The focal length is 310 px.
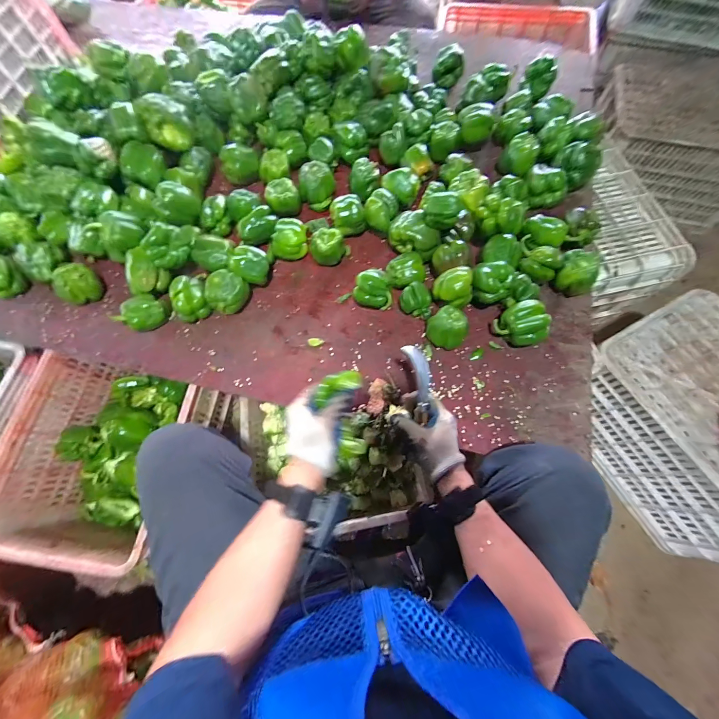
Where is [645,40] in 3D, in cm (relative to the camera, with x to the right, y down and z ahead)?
(95.4, -106.4, 103.4)

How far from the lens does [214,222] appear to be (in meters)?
0.666

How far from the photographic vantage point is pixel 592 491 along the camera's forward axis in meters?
0.417

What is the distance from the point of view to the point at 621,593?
29.66 inches

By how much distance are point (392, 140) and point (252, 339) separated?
56.1 centimetres

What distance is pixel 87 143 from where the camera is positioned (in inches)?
23.75

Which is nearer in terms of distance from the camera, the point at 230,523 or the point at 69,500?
the point at 230,523

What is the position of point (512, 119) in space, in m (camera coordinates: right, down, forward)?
(0.358, -0.559, 0.722)

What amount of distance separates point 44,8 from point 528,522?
155.7 cm

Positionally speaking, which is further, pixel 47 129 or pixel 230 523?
pixel 47 129

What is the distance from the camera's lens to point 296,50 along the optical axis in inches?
28.18

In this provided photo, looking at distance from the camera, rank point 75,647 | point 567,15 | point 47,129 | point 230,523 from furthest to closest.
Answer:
point 567,15 > point 47,129 > point 75,647 > point 230,523

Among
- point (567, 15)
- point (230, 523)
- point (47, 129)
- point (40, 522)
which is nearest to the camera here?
point (230, 523)

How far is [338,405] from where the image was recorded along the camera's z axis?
42.8 cm

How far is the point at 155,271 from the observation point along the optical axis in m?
0.609

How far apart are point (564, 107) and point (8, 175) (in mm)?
1305

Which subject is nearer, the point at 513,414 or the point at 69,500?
the point at 513,414

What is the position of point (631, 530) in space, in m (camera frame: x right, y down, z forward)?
(0.679, 0.429, 0.774)

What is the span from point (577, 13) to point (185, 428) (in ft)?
5.617

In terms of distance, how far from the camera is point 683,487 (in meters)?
0.632

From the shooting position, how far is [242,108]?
2.302ft

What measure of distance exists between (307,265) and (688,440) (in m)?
0.823

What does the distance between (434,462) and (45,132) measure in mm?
936
